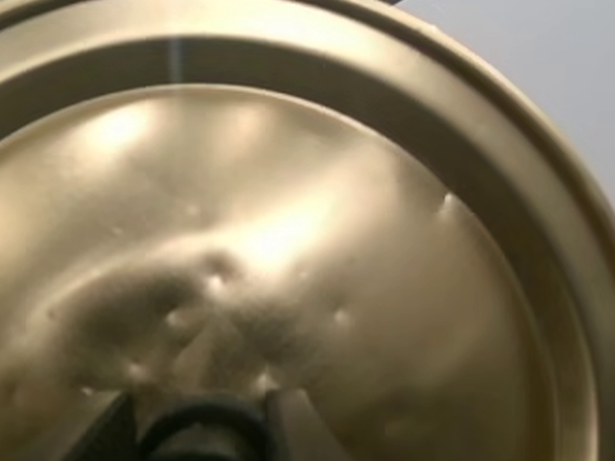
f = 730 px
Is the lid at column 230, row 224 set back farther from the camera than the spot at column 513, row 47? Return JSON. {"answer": false}
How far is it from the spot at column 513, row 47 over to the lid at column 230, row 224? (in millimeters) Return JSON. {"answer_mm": 346}
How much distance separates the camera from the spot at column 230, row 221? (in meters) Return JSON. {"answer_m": 0.139}
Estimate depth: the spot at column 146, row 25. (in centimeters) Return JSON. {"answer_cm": 13.2}
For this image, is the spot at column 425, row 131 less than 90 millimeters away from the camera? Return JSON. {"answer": false}
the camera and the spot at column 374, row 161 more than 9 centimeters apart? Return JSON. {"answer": true}
